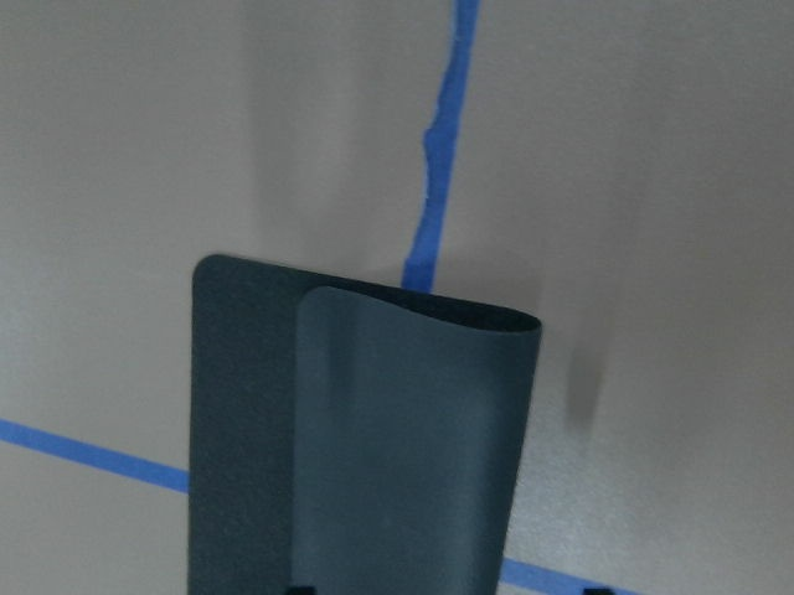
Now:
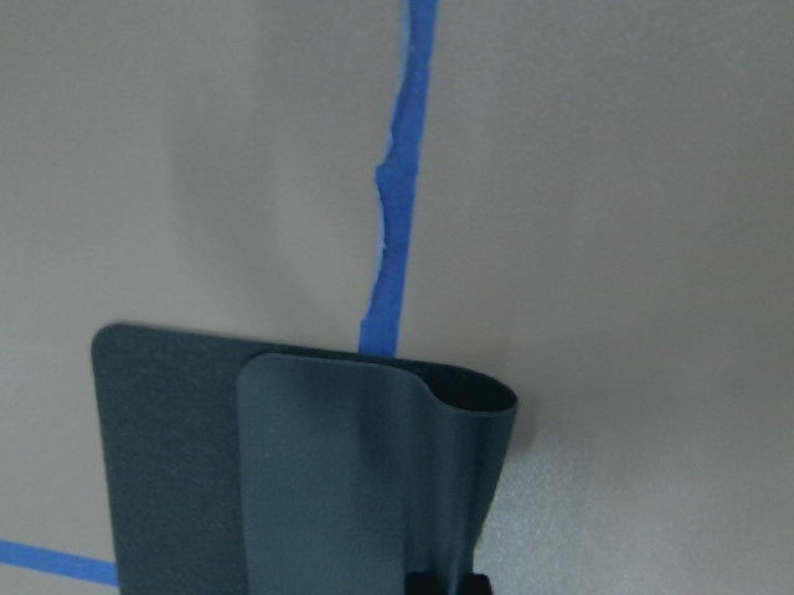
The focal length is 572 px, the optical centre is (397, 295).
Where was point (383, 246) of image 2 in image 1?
[427, 196]
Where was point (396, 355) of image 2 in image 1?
[431, 290]
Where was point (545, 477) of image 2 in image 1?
[552, 403]
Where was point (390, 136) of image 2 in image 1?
[436, 107]
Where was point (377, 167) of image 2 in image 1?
[425, 132]
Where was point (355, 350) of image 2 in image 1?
[398, 284]
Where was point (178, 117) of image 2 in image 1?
[271, 88]
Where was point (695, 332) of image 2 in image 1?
[682, 278]
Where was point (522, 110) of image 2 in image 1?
[543, 89]
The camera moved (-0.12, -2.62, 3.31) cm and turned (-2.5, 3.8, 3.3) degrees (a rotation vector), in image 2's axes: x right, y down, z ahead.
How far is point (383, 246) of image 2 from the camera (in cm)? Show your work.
Same point in image 1: (427, 196)
Lens distortion: small
Corrected for the turn = (427, 196) rotated by (2.5, -3.8, -3.3) degrees = (383, 170)
Parallax in y = 170 − 246 = -76 px
Pixels from centre = 170 − 295 = -125 px
Depth = (focal length × move down − pixels from centre × move ahead) / parallax = (572 × (-2.62) − (-125) × 3.31) / (-76) = (-1498.64 − (-413.75)) / (-76) = -1084.89 / (-76) = 14.3 cm
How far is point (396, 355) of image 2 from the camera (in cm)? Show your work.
Same point in image 1: (431, 290)
Lens distortion: small
Corrected for the turn = (431, 290) rotated by (2.5, -3.8, -3.3) degrees = (392, 264)
Parallax in y = 264 − 355 = -91 px
Pixels from centre = 264 − 295 = -31 px
Depth = (focal length × move down − pixels from centre × move ahead) / parallax = (572 × (-2.62) − (-31) × 3.31) / (-91) = (-1498.64 − (-102.61)) / (-91) = -1396.03 / (-91) = 15.3 cm
